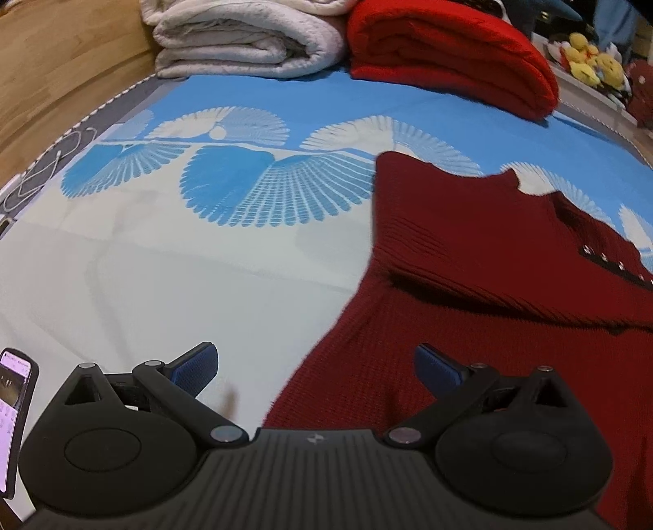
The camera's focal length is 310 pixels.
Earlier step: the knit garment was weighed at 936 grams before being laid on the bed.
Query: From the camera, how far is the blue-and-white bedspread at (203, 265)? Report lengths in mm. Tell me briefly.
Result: Somewhere near 276 millimetres.
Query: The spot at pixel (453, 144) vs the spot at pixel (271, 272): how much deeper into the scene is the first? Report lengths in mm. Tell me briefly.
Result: 171 millimetres farther.
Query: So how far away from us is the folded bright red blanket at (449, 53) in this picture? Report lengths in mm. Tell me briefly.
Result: Close to 525 millimetres.
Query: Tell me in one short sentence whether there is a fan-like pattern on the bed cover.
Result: Yes, the bed cover has a fan-like pattern.
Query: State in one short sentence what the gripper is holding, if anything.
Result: The gripper isn't holding anything.
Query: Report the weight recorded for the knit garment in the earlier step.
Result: 936 grams
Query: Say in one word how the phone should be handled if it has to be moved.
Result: Carefully
